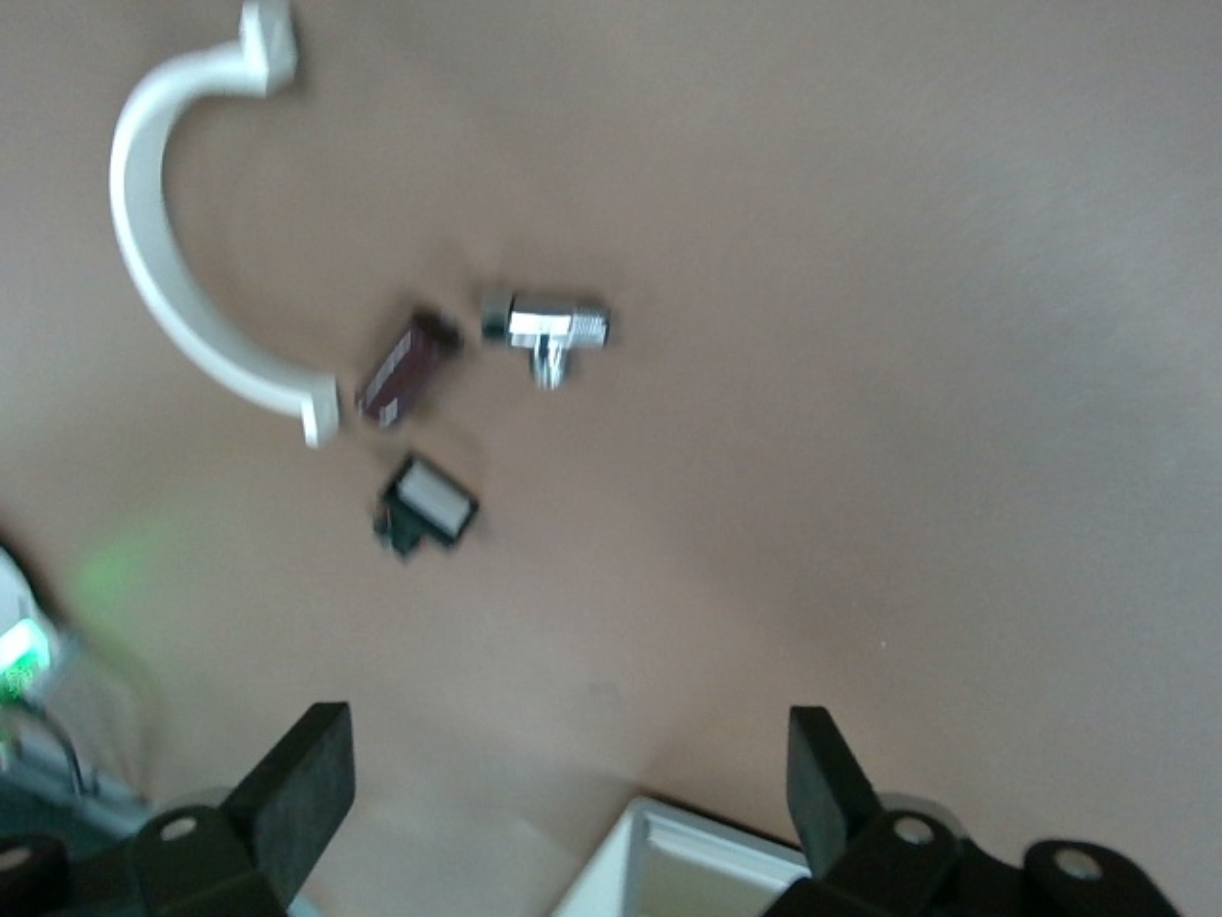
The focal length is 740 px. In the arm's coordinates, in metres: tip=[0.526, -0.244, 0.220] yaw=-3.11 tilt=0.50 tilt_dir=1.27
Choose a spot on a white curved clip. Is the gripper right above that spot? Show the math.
White curved clip: pixel (252, 65)
Going straight down, the gripper lands at: (674, 349)
Offset right in the image ~ -0.169 m
Offset up in the image ~ 0.123 m
Image right, in the arm's axes = (cos(yaw), sin(yaw)) = (cos(-3.11), sin(-3.11)) = (-1.000, -0.032)
Image up, in the arm's axes = (-sin(yaw), cos(yaw)) = (0.032, -1.000)
Move = offset right * image right + offset up * image up = -0.169 * (-1.000, -0.032) + 0.123 * (0.032, -1.000) = (0.173, -0.118) m
Goal = tip + move = (0.526, -0.244) + (0.173, -0.118) = (0.699, -0.362) m
Distance to move = sqrt(0.173**2 + (-0.118)**2) = 0.209 m
Lined up (within 0.02 m)? 0.209 >= 0.02, so no
